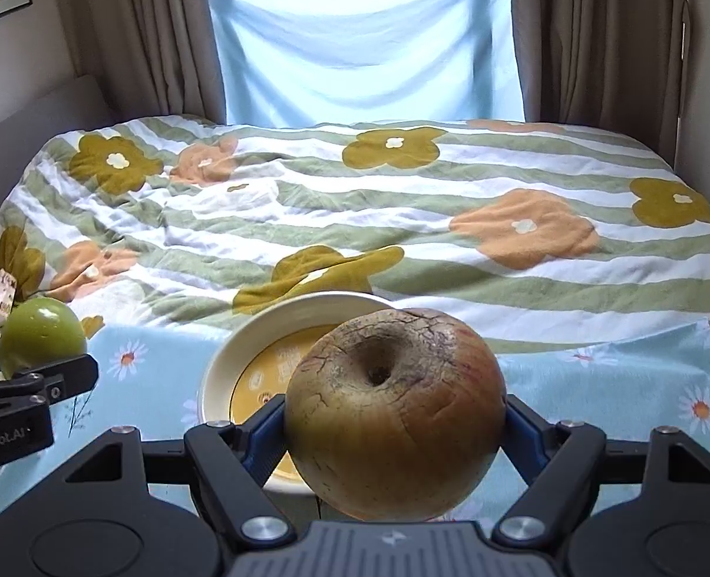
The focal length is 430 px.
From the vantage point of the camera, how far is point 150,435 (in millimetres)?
366

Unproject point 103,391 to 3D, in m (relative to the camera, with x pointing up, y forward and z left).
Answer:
(-0.110, 0.414, 0.277)

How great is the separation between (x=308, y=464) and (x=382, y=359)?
0.04 metres

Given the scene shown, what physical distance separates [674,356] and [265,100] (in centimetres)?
166.0

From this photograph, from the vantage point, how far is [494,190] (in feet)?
3.06

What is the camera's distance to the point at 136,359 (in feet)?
1.46

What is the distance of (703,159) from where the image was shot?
936 millimetres

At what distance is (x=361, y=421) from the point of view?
0.10 meters

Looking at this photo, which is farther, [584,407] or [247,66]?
[247,66]

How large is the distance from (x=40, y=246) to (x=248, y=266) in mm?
644

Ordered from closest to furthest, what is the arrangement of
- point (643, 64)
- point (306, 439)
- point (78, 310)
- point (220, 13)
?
1. point (306, 439)
2. point (78, 310)
3. point (643, 64)
4. point (220, 13)

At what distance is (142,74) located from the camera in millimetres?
1414

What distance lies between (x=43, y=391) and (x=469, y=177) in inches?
38.28

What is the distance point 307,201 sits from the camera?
1.01 m

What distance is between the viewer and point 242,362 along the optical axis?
397mm

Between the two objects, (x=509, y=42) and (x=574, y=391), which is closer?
(x=574, y=391)

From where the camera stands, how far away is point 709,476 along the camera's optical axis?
0.189 feet

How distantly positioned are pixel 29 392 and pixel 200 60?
1673 millimetres

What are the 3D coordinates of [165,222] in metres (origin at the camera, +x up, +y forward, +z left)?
(0.173, 1.072, 0.498)

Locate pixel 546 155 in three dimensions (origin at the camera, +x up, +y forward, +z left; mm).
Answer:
(346, 1016, -485)

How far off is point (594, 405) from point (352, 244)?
609mm

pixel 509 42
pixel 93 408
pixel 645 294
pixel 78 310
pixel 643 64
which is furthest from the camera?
pixel 509 42

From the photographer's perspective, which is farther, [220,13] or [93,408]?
[220,13]
